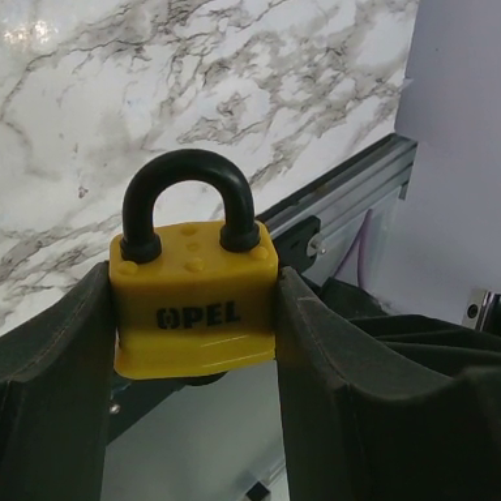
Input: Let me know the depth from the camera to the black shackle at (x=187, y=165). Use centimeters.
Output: 12.1 cm from the camera.
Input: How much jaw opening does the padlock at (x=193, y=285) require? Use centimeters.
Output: Roughly 4.3 cm.
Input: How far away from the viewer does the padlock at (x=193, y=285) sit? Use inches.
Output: The padlock at (x=193, y=285) sits about 5.0 in away.
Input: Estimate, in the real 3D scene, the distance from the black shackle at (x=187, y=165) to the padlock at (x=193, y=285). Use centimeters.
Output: It's about 3.0 cm.
